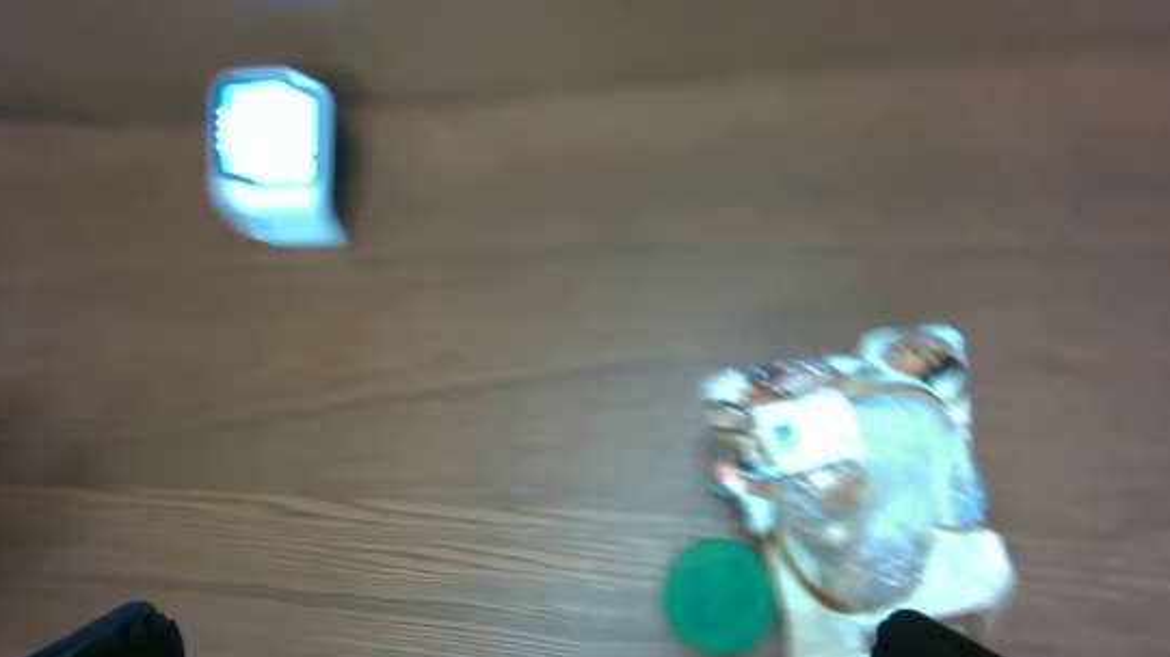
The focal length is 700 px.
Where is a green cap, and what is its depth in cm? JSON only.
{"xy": [721, 604], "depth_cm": 40.3}
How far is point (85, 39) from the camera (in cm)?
64.8
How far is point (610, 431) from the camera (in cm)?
53.2
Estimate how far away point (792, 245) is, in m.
0.55
